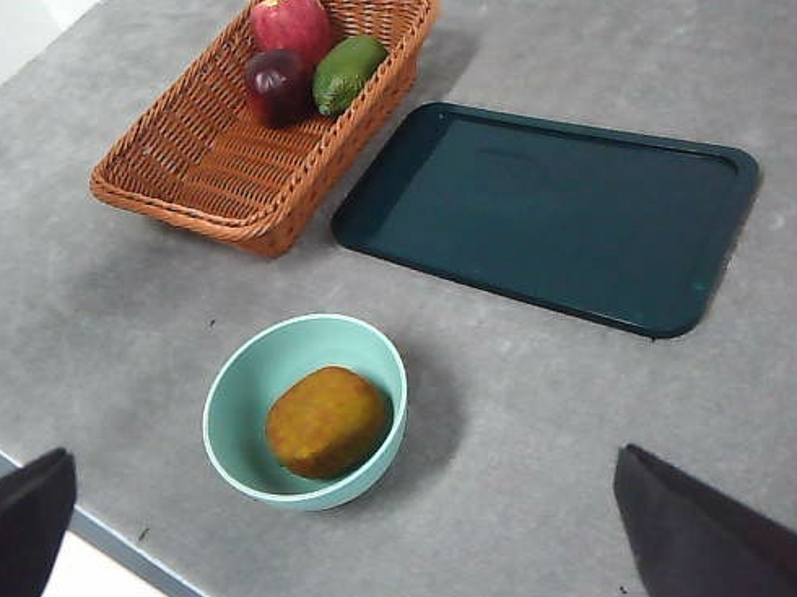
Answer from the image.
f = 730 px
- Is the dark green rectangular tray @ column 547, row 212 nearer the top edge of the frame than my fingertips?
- Yes.
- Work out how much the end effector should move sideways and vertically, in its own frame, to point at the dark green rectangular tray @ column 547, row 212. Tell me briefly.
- You'd move 14.2 centimetres right and 6.1 centimetres down.
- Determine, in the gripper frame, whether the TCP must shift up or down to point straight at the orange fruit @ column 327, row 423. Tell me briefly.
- The gripper should go down.
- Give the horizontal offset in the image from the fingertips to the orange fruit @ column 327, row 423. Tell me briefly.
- 1.0 centimetres left or so.
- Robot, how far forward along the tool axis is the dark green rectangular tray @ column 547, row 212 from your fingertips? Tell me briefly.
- 39.8 centimetres.
